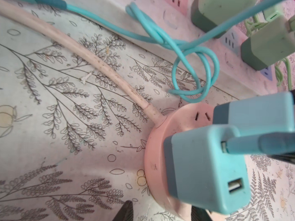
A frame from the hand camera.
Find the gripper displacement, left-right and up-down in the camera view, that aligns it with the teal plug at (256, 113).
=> Right: 5.7 cm, up: 5.7 cm.
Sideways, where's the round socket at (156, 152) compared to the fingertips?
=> Left: 0.3 cm.
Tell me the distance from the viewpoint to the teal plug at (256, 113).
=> 8.3 cm.
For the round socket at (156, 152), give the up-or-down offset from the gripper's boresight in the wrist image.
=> Up: 2.5 cm.
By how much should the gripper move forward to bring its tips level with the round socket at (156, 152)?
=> 2.5 cm.
